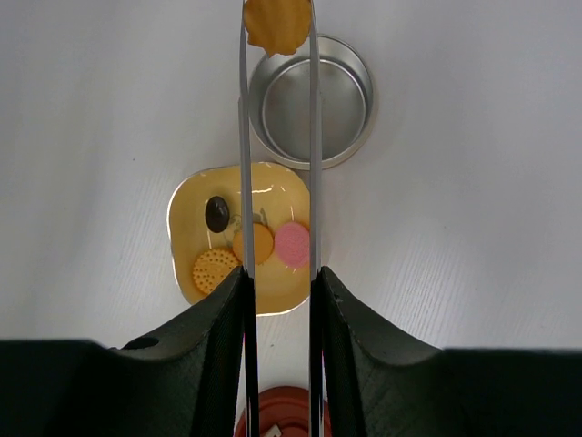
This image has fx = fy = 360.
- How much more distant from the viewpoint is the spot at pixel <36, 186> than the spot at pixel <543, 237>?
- 66 millimeters
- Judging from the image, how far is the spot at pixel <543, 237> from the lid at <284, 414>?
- 307 millimeters
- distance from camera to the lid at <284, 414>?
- 362 millimeters
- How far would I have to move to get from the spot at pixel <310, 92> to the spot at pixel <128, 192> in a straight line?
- 220 millimeters
